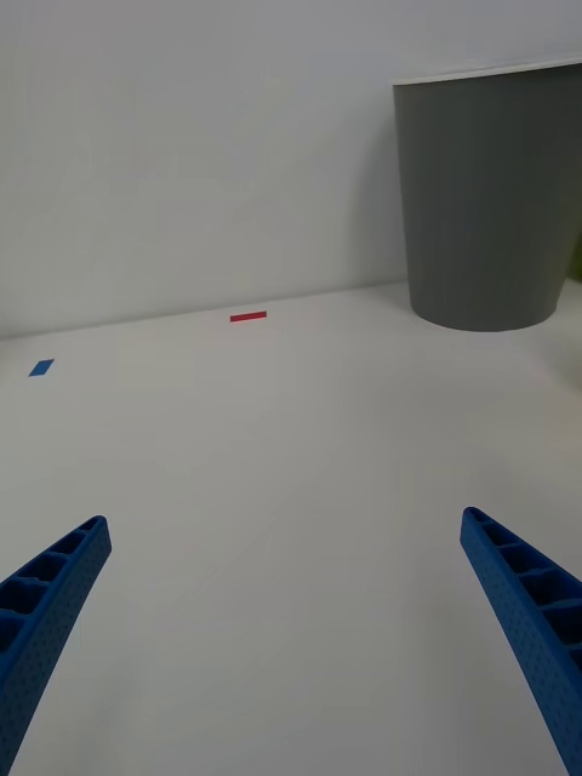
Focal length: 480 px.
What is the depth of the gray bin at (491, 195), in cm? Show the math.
Real span ≈ 23.2 cm
Edges: (487, 76), (507, 328)
Span in pixels = sqrt((507 - 487)^2 + (328 - 76)^2) = 253 px
Depth = focal length * real span / span in pixels = 480 * 23.2 / 253 = 44.0 cm
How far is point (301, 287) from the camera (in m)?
0.641
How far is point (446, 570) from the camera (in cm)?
26.2
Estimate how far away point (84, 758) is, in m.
0.207
